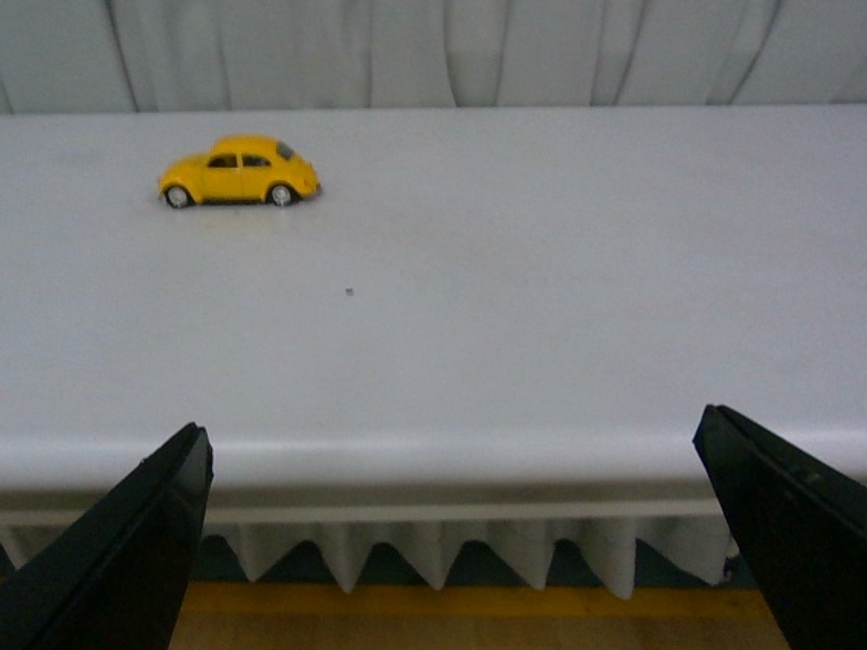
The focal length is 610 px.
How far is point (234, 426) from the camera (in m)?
0.29
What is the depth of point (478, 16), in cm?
60.9
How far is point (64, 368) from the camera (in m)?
0.33
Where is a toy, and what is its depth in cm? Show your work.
Location: (244, 168)
Endpoints: (165, 173), (313, 169)
Span in the image = √((313 − 165)² + (173 − 169)²) = 148 px
True span ≈ 11.9 cm
Depth = focal length × true span ÷ span in the image = 610 × 11.9 ÷ 148 = 49.0 cm
